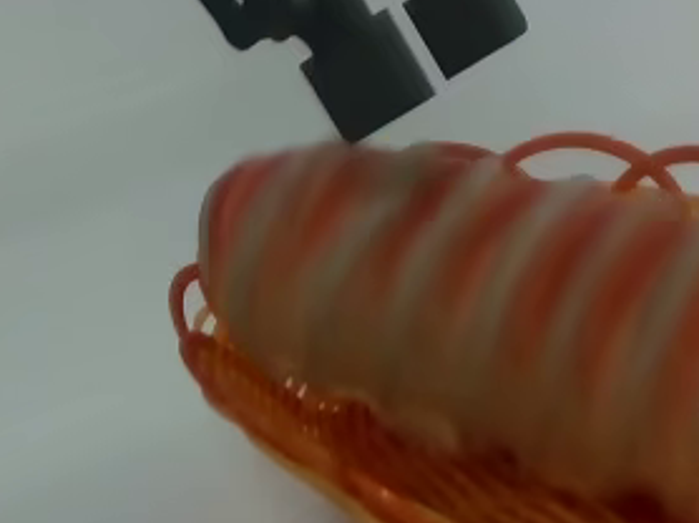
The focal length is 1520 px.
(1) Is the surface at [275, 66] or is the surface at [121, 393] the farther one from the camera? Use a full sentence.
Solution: Depth comparison of the surface at [275, 66] and the surface at [121, 393]: the farther is the surface at [275, 66].
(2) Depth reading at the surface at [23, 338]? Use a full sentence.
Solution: Relative to the camera, the surface at [23, 338] sits at a depth of 0.456m.
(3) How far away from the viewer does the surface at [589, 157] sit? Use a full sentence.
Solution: The range from the camera to the surface at [589, 157] is 0.503m.
